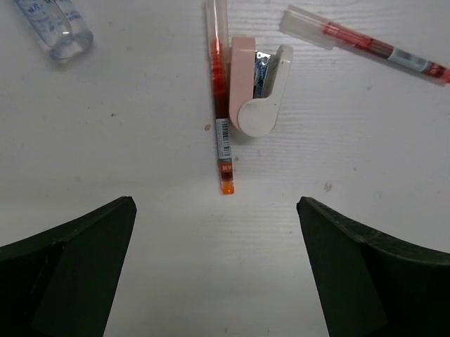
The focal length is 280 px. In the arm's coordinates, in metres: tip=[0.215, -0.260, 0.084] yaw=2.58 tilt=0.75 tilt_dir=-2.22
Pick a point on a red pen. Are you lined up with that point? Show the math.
Red pen: at (300, 24)
Going straight down, the gripper lands at: (211, 181)
Error right in the picture ~ 0.065 m
Error up in the picture ~ 0.115 m
Picture right, in the arm's axes = (cos(yaw), sin(yaw)) = (cos(2.58), sin(2.58)) = (-0.846, 0.533)
Picture up, in the arm's axes = (-sin(yaw), cos(yaw)) = (-0.533, -0.846)
Move = error right * picture right + error up * picture up = 0.065 * (-0.846, 0.533) + 0.115 * (-0.533, -0.846) = (-0.116, -0.063) m
Goal = tip + move = (0.215, -0.260) + (-0.116, -0.063) = (0.099, -0.323) m
Length of the move = sqrt((-0.116)**2 + (-0.063)**2) = 0.132 m
Lined up (within 0.02 m)? 0.132 >= 0.02, so no
